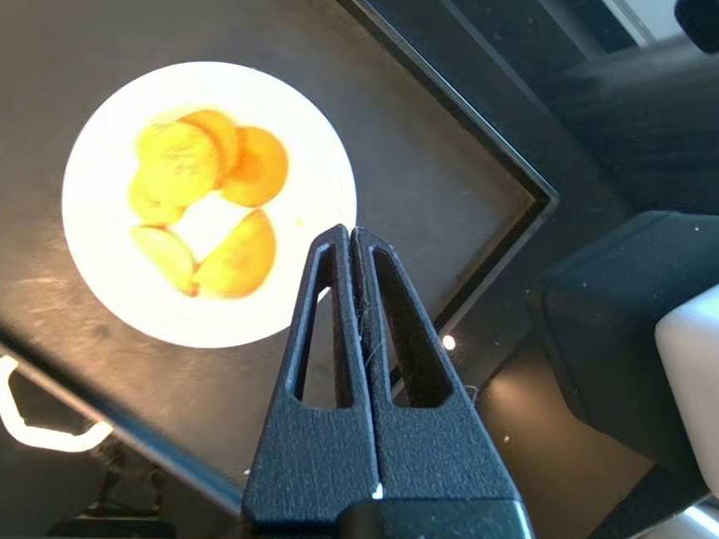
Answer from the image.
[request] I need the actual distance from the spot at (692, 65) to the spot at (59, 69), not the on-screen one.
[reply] 35.0 centimeters
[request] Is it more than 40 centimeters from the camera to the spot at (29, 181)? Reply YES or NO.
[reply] NO
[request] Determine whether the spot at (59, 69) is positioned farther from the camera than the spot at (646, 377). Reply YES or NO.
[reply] NO
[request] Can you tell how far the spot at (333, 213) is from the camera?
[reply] 24.5 centimeters
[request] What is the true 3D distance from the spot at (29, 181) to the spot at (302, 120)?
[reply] 13.5 centimeters
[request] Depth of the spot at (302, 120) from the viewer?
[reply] 23.1 centimeters
